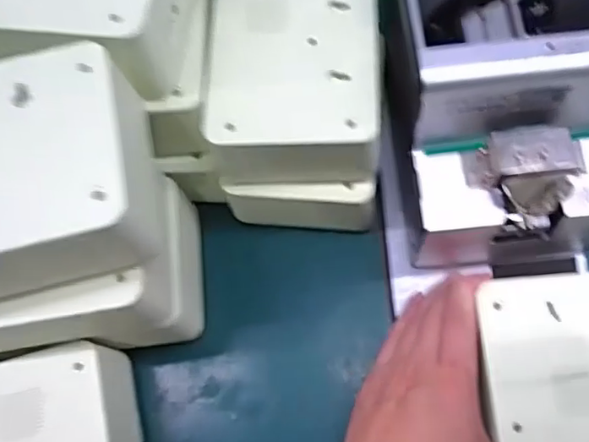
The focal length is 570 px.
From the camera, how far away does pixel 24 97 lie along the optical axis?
292 mm

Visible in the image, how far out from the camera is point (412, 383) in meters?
0.331

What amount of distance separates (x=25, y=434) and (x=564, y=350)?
0.319 m

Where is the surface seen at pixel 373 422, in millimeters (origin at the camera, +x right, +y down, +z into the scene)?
(47, 116, 328)

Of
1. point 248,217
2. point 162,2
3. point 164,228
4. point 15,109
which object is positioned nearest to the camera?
point 15,109

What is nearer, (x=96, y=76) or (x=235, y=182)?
(x=96, y=76)

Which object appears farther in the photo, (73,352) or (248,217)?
(248,217)

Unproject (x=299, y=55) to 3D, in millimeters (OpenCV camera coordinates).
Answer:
(4, -101, 354)

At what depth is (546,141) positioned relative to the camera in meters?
0.320

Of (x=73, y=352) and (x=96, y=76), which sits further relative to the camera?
(x=73, y=352)

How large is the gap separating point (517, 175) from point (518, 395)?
0.127 m

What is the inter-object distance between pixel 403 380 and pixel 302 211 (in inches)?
5.96

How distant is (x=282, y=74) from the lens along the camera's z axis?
351 millimetres

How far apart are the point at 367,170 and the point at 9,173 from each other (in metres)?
0.206

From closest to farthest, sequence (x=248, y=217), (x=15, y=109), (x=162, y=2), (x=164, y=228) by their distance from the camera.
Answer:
(x=15, y=109) < (x=162, y=2) < (x=164, y=228) < (x=248, y=217)

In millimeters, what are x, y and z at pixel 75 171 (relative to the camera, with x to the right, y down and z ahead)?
(-110, -25, 301)

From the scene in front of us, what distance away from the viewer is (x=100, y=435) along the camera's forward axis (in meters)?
0.335

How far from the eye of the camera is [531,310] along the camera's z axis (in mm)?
340

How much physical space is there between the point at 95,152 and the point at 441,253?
0.244m

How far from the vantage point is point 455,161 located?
348 millimetres

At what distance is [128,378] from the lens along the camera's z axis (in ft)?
1.294

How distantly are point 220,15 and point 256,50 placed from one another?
32 millimetres

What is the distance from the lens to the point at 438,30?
380mm
